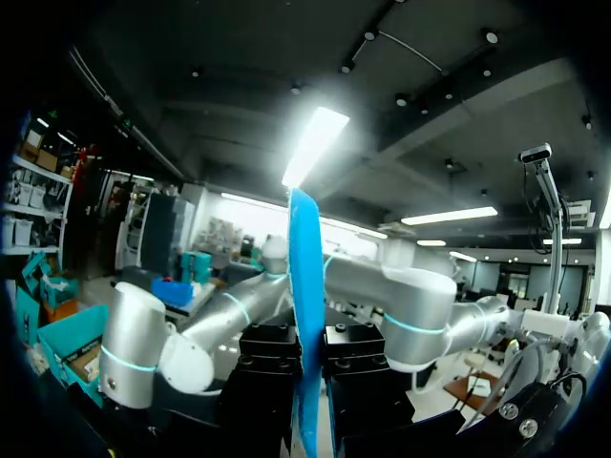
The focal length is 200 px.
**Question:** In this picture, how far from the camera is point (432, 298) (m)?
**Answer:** 0.270 metres

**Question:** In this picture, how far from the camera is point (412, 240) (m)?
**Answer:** 7.130 metres

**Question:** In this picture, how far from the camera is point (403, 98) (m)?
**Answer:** 1.848 metres

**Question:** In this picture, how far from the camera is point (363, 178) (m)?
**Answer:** 4.627 metres

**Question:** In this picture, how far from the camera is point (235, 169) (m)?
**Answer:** 5.941 metres

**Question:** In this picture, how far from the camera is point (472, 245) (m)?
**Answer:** 6.385 metres

